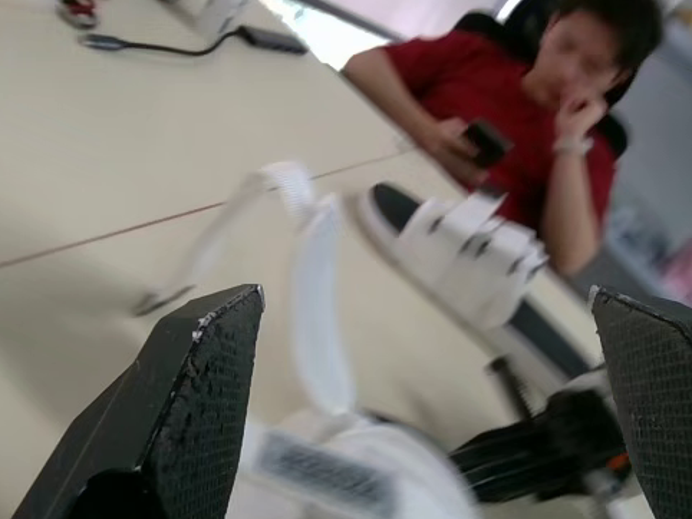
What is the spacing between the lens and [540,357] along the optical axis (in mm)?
436

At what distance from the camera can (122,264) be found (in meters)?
0.280

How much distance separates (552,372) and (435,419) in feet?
0.467

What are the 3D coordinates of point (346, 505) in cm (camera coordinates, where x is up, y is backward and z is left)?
(-6.0, -13.7, 0.0)

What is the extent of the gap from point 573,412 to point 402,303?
0.167m

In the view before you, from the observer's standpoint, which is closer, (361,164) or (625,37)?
(361,164)

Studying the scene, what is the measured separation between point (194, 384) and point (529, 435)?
0.240 meters

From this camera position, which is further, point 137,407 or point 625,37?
point 625,37

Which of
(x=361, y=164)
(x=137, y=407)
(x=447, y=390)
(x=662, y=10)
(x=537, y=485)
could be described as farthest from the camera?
(x=662, y=10)

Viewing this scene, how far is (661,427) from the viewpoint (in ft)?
0.252

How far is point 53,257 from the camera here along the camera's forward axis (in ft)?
0.852

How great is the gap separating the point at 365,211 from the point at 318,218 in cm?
27.1

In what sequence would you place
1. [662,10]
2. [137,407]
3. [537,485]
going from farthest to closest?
[662,10] → [537,485] → [137,407]

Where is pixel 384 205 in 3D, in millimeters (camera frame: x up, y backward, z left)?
(43, -461, -31)

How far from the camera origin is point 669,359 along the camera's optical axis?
0.246ft

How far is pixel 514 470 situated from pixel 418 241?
208 millimetres

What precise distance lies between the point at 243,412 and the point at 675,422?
65 millimetres

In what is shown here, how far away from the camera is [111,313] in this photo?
0.256 meters

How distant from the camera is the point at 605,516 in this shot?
25.6 centimetres

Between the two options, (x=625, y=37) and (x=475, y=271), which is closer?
(x=475, y=271)

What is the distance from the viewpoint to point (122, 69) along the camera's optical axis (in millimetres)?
423

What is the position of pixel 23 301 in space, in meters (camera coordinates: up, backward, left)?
(-0.017, -0.235, 0.130)

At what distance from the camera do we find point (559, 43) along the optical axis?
3.282ft
